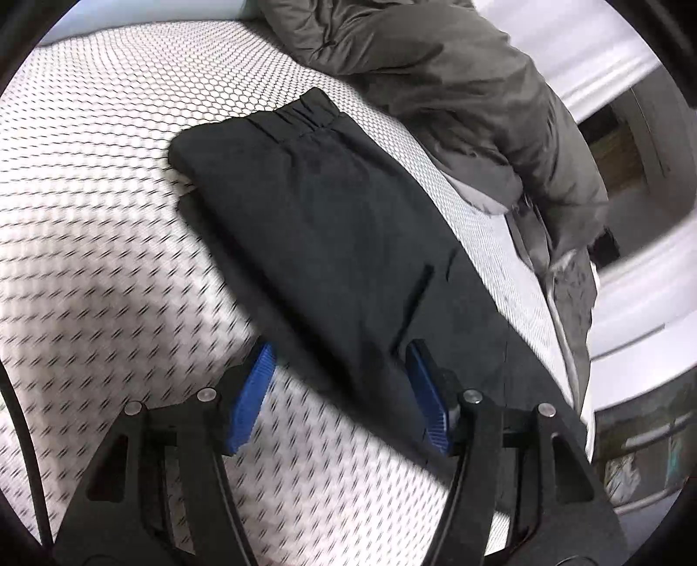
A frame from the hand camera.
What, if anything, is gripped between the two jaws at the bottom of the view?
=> Nothing appears to be gripped
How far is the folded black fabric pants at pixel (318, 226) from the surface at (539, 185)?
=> 0.505 m
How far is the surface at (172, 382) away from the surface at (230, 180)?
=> 0.110 m
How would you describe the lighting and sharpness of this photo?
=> The scene is brightly lit and fairly clear, though the image looks slightly soft.
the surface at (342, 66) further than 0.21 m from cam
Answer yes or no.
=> Yes
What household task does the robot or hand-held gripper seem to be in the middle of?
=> Folding or handling laundry
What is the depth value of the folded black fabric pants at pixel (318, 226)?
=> 0.169 m
